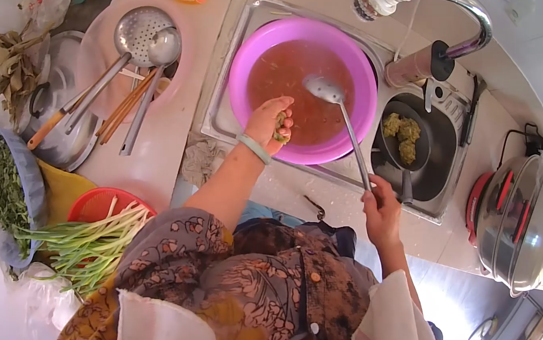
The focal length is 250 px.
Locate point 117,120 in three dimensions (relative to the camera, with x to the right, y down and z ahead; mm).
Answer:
(-300, -99, 412)

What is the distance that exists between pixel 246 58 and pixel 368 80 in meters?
0.296

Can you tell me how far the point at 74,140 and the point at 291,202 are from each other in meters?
0.601

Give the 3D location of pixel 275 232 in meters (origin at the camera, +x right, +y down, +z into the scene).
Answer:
(0.009, 0.101, 0.392)

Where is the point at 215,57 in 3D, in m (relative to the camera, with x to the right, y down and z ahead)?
(-0.124, -0.264, 0.523)

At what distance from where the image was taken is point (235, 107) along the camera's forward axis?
54.6 centimetres

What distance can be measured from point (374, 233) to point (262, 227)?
198 millimetres

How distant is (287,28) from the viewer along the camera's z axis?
1.772 ft

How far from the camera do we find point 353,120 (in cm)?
56.9

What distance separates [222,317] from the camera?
0.634 feet

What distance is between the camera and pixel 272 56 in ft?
1.888

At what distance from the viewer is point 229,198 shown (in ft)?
1.227

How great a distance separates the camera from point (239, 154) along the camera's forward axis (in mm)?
403

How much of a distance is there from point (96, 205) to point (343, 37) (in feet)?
2.534

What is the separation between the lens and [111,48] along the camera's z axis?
0.460m

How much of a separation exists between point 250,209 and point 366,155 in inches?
15.44

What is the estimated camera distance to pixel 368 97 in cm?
54.4

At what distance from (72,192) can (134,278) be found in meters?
0.521
